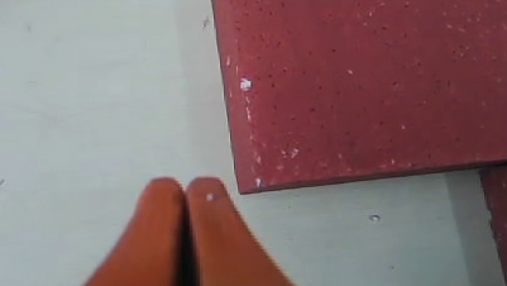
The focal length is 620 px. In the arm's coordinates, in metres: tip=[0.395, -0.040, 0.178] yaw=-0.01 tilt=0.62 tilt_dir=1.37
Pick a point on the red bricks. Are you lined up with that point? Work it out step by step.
Red bricks: at (395, 39)
Going straight down, the gripper lands at: (127, 221)
Error right in the image ≈ 0.118 m
Error up in the image ≈ 0.081 m
Image right, in the arm's axes = (cos(yaw), sin(yaw)) = (cos(-0.01), sin(-0.01)) = (1.000, -0.010)
Image up, in the arm's axes = (-sin(yaw), cos(yaw)) = (0.010, 1.000)
Move = error right × image right + error up × image up = 0.118 × (1.000, -0.010) + 0.081 × (0.010, 1.000) = (0.119, 0.080) m
Goal = tip + move = (0.395, -0.040) + (0.119, 0.080) = (0.514, 0.040) m
Distance to move = √(0.119² + 0.080²) = 0.143 m
Lined up (within 0.02 m)? 0.143 ≥ 0.02, so no
